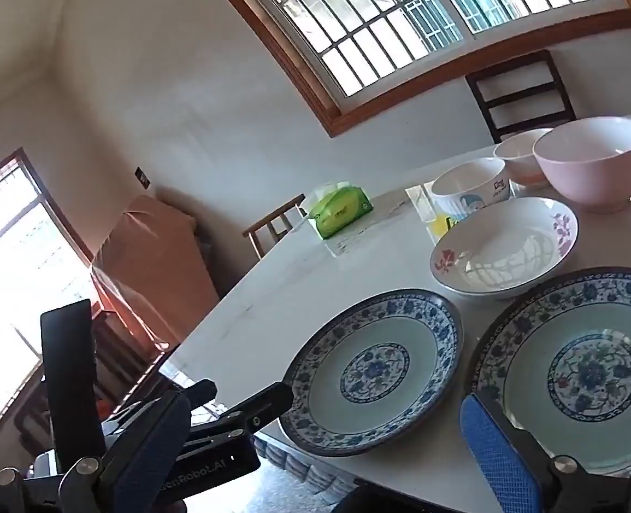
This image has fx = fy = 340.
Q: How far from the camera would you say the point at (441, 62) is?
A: 105.6 cm
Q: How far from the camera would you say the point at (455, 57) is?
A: 98.9 cm
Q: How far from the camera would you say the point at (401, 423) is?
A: 18.7 cm
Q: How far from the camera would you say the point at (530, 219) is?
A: 31.6 cm
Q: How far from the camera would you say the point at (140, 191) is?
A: 278.9 cm
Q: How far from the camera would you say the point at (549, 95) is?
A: 84.7 cm
